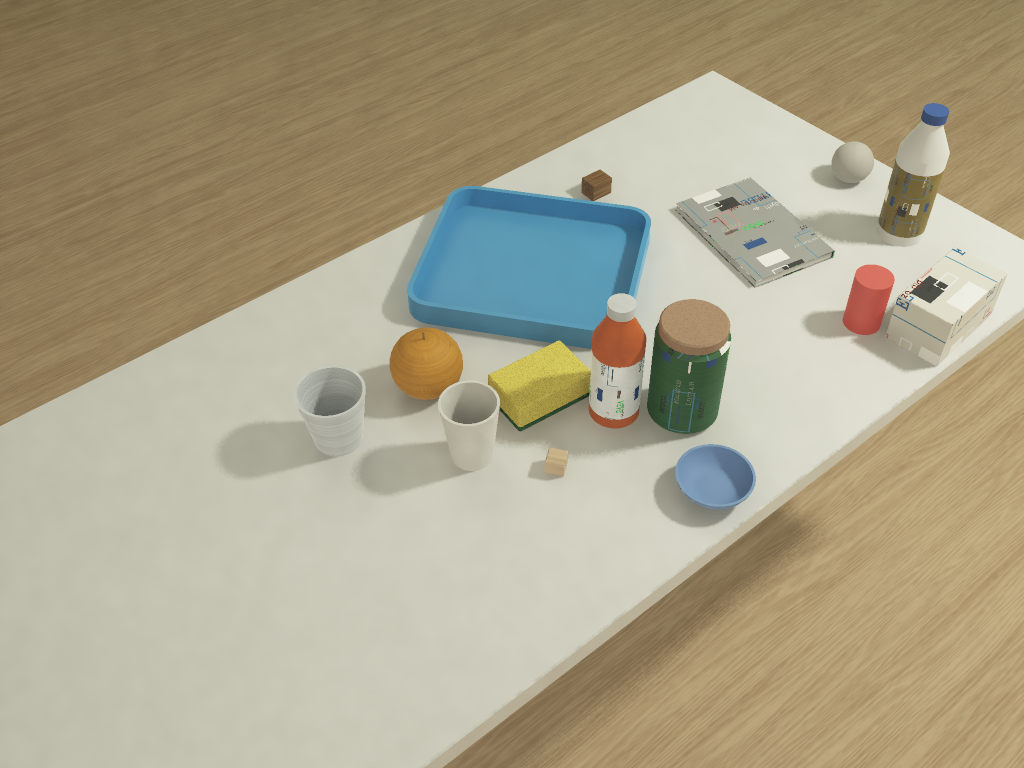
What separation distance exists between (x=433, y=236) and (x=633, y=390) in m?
0.38

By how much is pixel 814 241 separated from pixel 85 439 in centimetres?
93.2

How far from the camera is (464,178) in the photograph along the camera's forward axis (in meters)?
2.58

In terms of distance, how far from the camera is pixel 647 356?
1312 mm

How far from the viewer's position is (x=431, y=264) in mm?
1430

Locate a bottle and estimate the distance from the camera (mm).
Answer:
(915, 179), 1369 mm

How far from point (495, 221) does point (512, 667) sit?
66.9 centimetres

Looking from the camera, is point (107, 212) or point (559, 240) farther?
point (107, 212)

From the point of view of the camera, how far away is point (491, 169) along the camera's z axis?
2.60 metres

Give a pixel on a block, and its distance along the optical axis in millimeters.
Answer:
[596,185], 1505 millimeters

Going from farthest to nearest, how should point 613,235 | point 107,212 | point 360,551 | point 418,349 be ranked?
1. point 107,212
2. point 613,235
3. point 418,349
4. point 360,551

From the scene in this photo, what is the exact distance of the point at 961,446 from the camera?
1992 mm

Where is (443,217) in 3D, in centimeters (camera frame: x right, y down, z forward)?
(-9.1, -22.0, 145.3)

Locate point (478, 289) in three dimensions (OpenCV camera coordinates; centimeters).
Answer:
(-4.3, -12.0, 139.5)

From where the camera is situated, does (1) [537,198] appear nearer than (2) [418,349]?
No

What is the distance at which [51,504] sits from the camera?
1174mm

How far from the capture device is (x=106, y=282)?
2342 mm

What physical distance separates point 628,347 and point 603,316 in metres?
0.21

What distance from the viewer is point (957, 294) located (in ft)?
4.19
